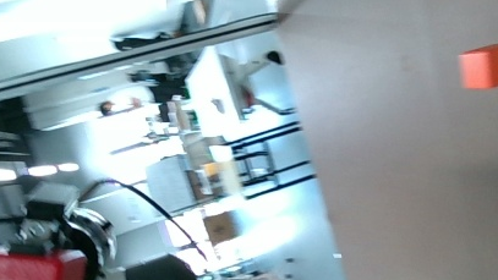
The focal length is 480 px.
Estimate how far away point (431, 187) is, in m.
0.934
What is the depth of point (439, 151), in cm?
86.4
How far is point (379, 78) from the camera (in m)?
0.979
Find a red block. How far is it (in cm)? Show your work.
Position in the image: (491, 65)
Opposite edges: (487, 47), (494, 85)
Span in the image = sqrt((494 - 487)^2 + (85 - 47)^2) = 39 px
Physical span: about 5.1 cm
Depth = focal length * physical span / span in the image = 480 * 5.1 / 39 = 62.8 cm
